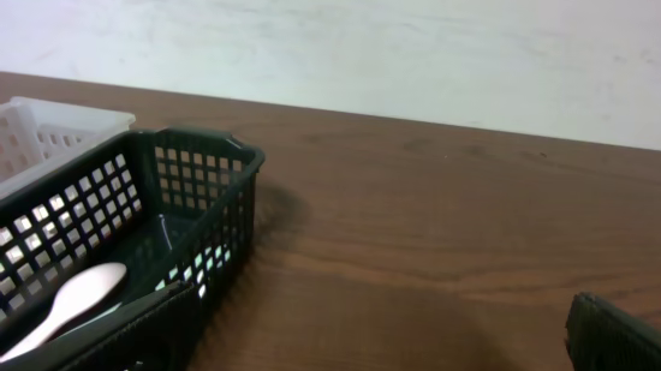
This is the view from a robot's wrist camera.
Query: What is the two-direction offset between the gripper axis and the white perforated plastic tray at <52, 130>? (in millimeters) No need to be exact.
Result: 301 millimeters to the left, 37 millimeters down.
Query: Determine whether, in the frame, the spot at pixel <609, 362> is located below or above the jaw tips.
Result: Below.
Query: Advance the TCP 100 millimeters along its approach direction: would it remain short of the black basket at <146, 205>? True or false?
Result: True.
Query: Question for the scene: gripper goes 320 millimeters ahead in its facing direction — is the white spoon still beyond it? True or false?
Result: False.
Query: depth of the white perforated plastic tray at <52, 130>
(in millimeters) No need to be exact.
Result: 352 millimeters.
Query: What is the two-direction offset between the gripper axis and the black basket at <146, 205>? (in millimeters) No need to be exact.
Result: 215 millimeters to the left, 99 millimeters down.
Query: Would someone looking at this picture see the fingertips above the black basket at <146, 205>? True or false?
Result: False.
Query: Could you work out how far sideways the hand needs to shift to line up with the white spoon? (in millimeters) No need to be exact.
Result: 213 millimeters to the left.
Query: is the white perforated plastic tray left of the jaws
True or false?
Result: True.
